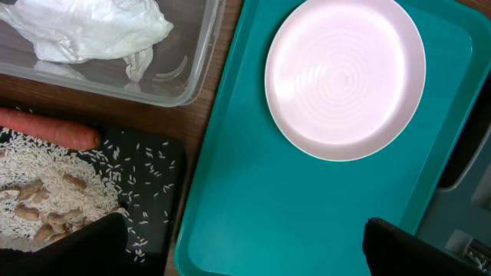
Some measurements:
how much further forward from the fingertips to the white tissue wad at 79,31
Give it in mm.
about 167 mm
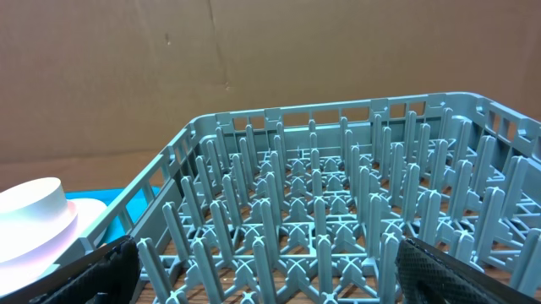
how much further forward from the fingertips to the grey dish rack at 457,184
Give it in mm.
about 201 mm
